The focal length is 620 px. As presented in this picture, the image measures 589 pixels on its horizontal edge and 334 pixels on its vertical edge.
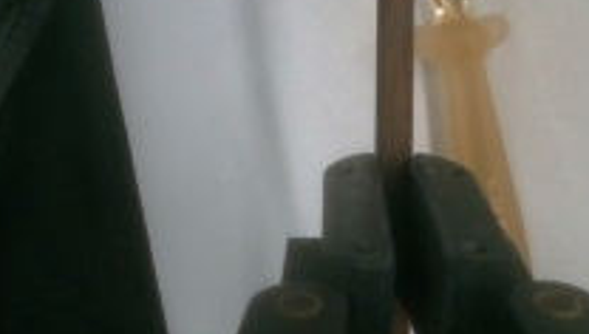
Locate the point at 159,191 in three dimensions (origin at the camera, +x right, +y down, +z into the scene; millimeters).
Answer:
(-36, 6, 169)

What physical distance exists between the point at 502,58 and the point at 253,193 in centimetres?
8.0

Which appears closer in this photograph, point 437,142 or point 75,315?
point 437,142

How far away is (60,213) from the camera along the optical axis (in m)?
0.225

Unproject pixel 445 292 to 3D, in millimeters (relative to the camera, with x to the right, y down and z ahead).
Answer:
(18, 15, 73)

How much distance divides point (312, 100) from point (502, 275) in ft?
0.343

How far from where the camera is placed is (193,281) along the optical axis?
0.170 meters

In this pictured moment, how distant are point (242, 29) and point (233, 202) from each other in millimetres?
47

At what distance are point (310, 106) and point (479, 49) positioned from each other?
0.048m

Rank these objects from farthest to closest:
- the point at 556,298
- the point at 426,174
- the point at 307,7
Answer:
1. the point at 307,7
2. the point at 426,174
3. the point at 556,298

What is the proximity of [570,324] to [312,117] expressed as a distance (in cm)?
11.2

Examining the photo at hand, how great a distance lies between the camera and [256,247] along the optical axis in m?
0.170

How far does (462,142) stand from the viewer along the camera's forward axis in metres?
0.159

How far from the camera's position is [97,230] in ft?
0.738

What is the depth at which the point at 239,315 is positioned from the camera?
0.171 meters

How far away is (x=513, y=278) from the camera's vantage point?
7.1 cm

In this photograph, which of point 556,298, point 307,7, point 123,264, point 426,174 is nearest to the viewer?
point 556,298

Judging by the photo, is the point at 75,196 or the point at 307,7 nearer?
the point at 307,7

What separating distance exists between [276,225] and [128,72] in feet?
0.187

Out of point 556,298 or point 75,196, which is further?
point 75,196

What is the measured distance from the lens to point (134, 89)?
0.168m

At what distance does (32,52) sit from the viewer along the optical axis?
230 mm

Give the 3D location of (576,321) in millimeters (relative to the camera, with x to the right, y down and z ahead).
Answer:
(30, 17, 64)
